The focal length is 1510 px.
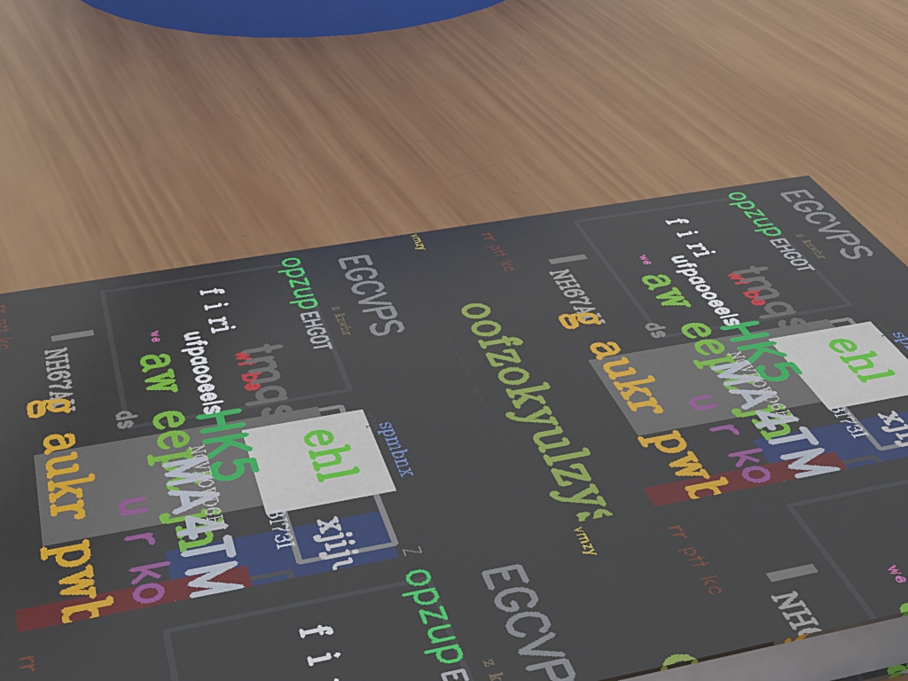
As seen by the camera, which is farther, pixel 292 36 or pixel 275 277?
pixel 292 36

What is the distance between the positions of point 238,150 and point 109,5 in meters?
0.120

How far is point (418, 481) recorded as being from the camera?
275 mm

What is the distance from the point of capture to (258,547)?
0.852 ft

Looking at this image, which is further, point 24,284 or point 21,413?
point 24,284

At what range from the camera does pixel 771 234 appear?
351mm

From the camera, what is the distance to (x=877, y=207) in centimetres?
39.4

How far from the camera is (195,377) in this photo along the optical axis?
0.995ft

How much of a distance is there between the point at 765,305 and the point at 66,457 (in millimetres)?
149

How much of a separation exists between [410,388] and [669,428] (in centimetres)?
5.2

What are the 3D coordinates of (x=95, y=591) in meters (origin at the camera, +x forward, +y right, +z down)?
(0.251, -0.060, 0.042)

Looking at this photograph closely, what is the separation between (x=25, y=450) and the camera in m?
0.283

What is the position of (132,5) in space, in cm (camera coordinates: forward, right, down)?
(50.6, -10.8, -11.2)

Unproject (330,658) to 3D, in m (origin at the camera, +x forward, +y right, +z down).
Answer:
(0.237, -0.019, 0.050)

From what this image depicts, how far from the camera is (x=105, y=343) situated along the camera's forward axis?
314mm

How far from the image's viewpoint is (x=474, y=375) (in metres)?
0.303

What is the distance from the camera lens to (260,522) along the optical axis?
0.870 ft

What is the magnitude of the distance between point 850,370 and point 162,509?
0.454ft

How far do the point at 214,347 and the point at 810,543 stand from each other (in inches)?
5.01

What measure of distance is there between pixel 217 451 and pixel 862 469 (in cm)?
11.9

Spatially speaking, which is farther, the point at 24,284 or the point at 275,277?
the point at 24,284

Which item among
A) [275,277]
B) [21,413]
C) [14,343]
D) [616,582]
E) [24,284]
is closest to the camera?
[616,582]

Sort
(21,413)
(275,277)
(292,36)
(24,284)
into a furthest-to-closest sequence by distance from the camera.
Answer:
(292,36)
(24,284)
(275,277)
(21,413)
